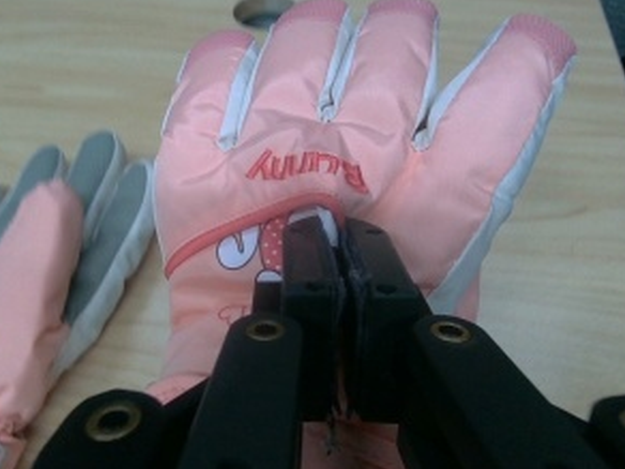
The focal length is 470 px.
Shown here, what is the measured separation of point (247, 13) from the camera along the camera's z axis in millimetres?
363

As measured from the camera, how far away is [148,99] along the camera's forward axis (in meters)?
0.307

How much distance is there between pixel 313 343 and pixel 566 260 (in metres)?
0.209

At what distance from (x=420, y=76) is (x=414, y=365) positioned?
0.318 feet

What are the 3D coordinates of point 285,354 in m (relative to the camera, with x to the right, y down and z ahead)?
(-0.004, 0.017, 0.065)

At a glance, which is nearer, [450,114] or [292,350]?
[292,350]

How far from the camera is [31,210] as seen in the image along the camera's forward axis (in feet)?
0.626

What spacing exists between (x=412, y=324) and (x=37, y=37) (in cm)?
39.1

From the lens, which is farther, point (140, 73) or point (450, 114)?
point (140, 73)

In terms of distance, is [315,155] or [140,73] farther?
[140,73]

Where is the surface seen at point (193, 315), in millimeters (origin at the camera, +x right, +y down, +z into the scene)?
(-32, 22, 123)

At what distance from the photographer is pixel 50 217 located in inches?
7.52

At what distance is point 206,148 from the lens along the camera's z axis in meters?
0.132

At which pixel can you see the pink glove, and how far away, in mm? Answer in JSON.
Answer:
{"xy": [345, 142], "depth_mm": 126}

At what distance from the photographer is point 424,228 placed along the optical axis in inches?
4.75

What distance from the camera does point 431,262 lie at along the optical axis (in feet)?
0.393

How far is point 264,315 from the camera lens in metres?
0.075
